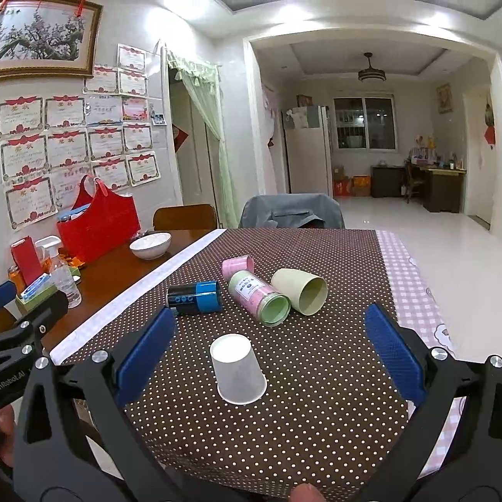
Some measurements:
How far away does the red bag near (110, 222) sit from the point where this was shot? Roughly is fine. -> About 94 cm.
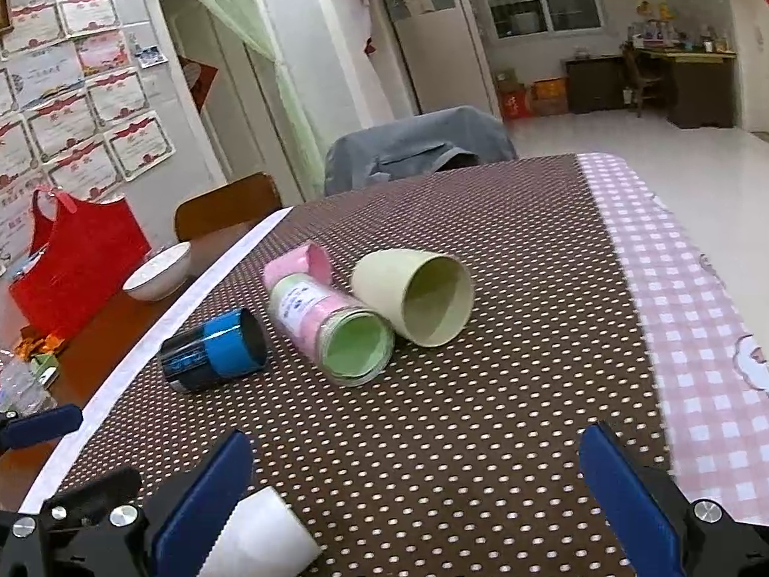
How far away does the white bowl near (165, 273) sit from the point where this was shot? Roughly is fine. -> About 66 cm.
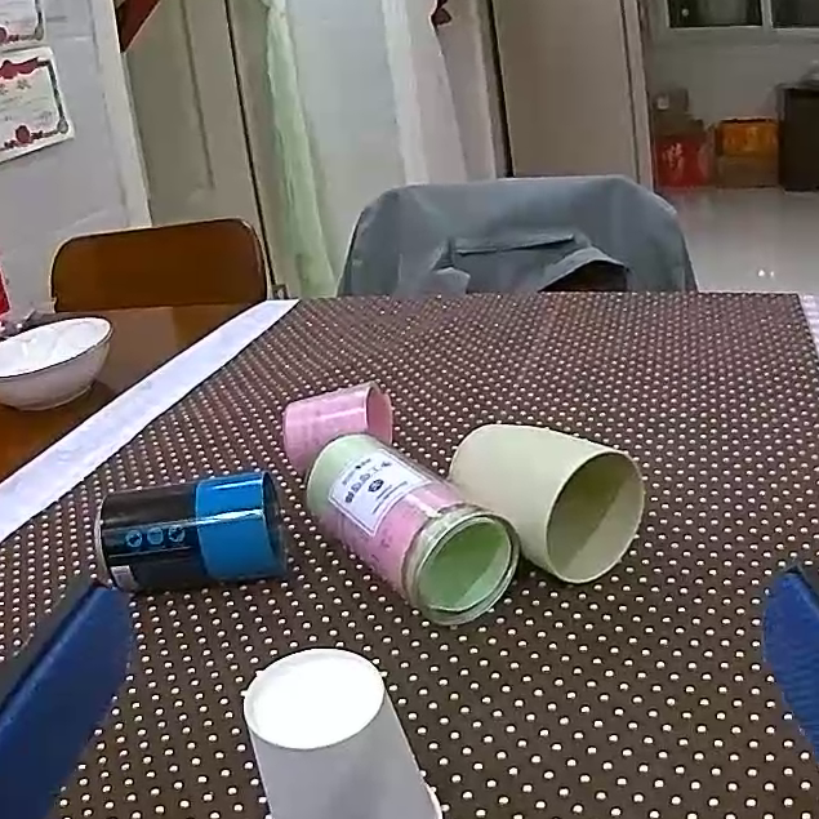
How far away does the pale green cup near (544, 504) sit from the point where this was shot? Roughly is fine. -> About 41 cm.
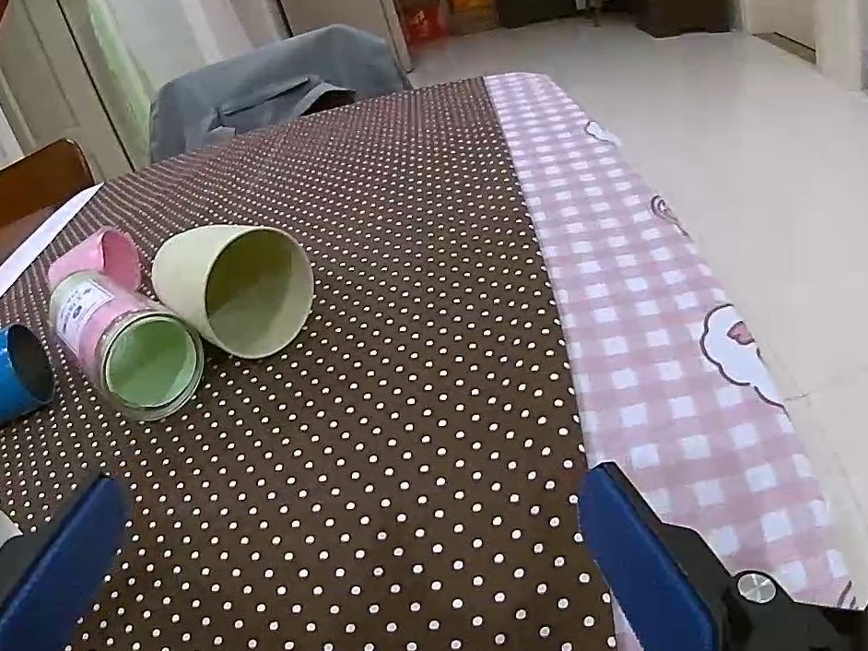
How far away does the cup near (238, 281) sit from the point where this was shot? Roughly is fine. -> About 38 cm.
